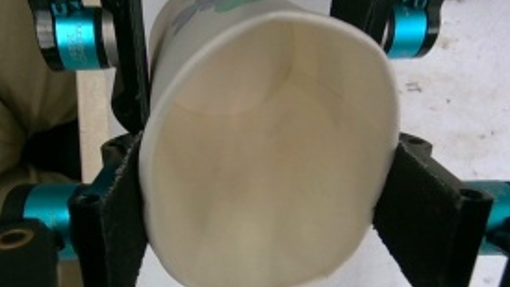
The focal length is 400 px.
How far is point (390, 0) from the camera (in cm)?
9.0
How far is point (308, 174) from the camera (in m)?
0.111
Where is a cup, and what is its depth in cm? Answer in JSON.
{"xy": [271, 130], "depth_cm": 13.0}
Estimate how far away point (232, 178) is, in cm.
11.9
